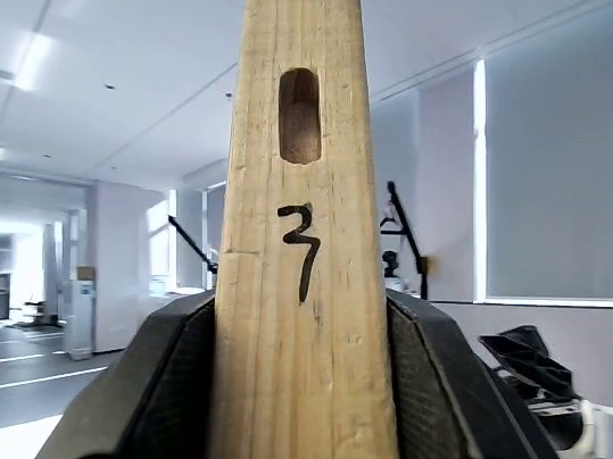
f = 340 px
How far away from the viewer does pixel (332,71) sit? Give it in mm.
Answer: 105 mm
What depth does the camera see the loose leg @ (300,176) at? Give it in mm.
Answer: 90 mm
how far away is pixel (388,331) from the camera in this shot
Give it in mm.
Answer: 76 mm
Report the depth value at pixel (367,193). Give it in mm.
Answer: 87 mm
